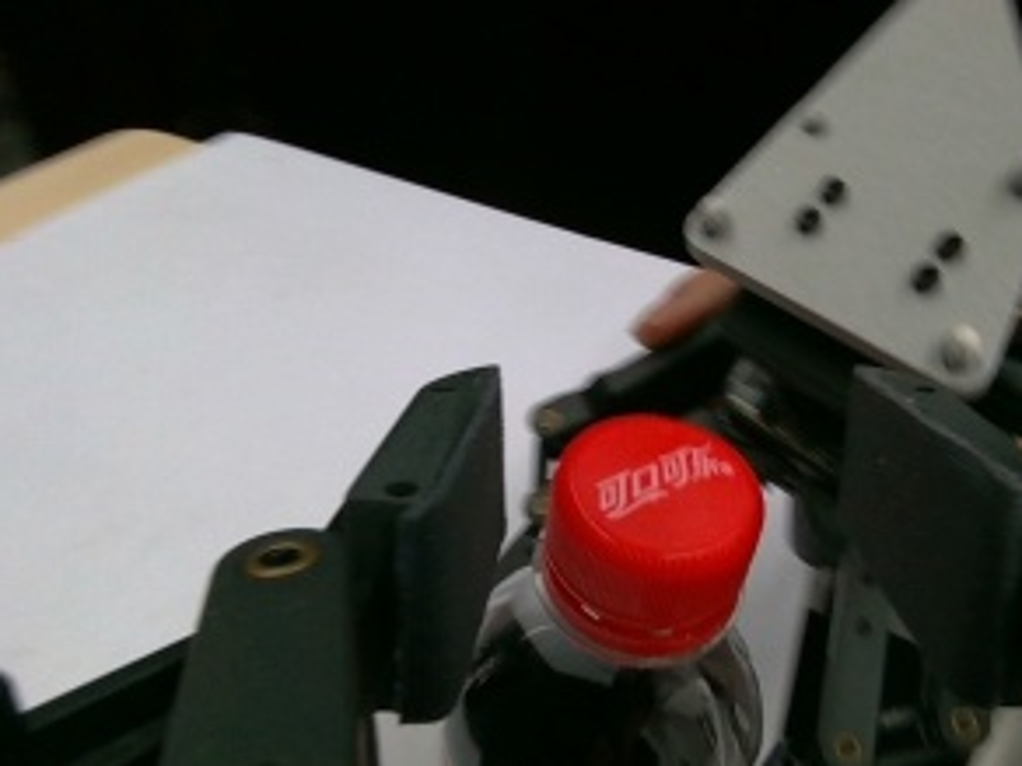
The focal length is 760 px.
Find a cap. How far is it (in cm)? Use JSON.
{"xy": [656, 526], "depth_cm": 10.4}
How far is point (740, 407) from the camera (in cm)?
17.3
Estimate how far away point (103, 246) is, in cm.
45.5
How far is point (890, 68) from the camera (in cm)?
13.4
